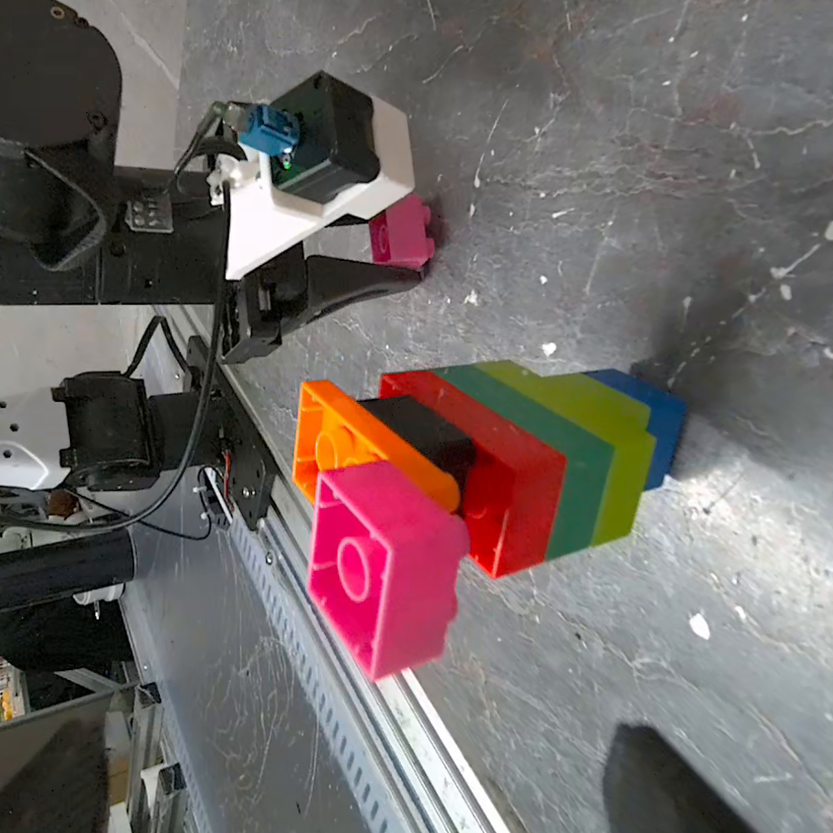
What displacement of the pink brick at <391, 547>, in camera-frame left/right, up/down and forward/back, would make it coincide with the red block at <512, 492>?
right by 0.035 m, up by 0.005 m and forward by 0.037 m
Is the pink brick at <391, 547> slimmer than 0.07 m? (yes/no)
yes
